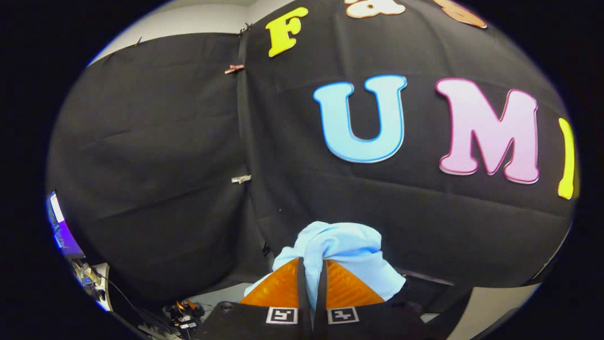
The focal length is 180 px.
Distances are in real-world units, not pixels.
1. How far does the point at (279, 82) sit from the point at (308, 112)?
10.0 in
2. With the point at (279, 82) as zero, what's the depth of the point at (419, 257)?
-10.1 in
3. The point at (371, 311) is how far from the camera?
2.1 in
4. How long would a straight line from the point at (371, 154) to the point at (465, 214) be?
15.4 in
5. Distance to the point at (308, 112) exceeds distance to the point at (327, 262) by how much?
22.6 in
